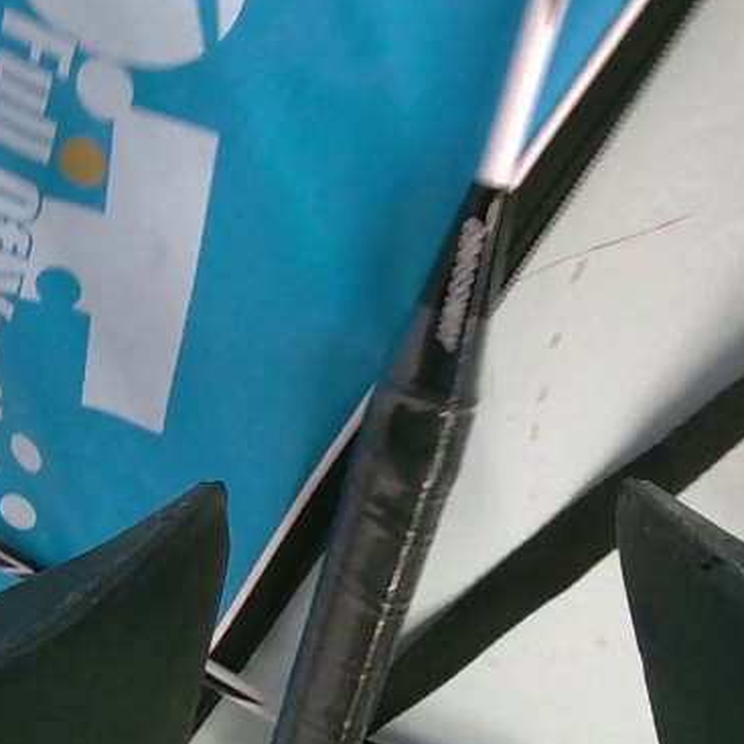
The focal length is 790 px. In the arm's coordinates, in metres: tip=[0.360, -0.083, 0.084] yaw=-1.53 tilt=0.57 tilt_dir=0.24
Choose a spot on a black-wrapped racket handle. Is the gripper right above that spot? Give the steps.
Black-wrapped racket handle: at (422, 402)
Where the gripper would land: (442, 435)
Offset right in the picture ≈ -0.005 m
Offset up in the picture ≈ 0.007 m
Picture right, in the arm's axes = (cos(yaw), sin(yaw)) = (cos(-1.53), sin(-1.53)) = (0.041, -0.999)
Picture up, in the arm's axes = (-sin(yaw), cos(yaw)) = (0.999, 0.041)
Move = offset right · picture right + offset up · picture up = -0.005 · (0.041, -0.999) + 0.007 · (0.999, 0.041) = (0.007, 0.005) m
New position = tip + move = (0.360, -0.083) + (0.007, 0.005) = (0.367, -0.078) m
Distance to move = √(0.007² + 0.005²) = 0.009 m
Lined up (within 0.02 m)? 0.009 < 0.02, so yes
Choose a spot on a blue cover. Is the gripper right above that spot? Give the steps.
Blue cover: at (157, 155)
Where the gripper would land: (442, 435)
Offset right in the picture ≈ -0.072 m
Offset up in the picture ≈ 0.061 m
Picture right, in the arm's axes = (cos(yaw), sin(yaw)) = (cos(-1.53), sin(-1.53)) = (0.041, -0.999)
Picture up, in the arm's axes = (-sin(yaw), cos(yaw)) = (0.999, 0.041)
Move = offset right · picture right + offset up · picture up = -0.072 · (0.041, -0.999) + 0.061 · (0.999, 0.041) = (0.058, 0.074) m
New position = tip + move = (0.360, -0.083) + (0.058, 0.074) = (0.418, -0.009) m
Distance to move = √(0.058² + 0.074²) = 0.094 m
Lined up (within 0.02 m)? 0.094 ≥ 0.02, so no
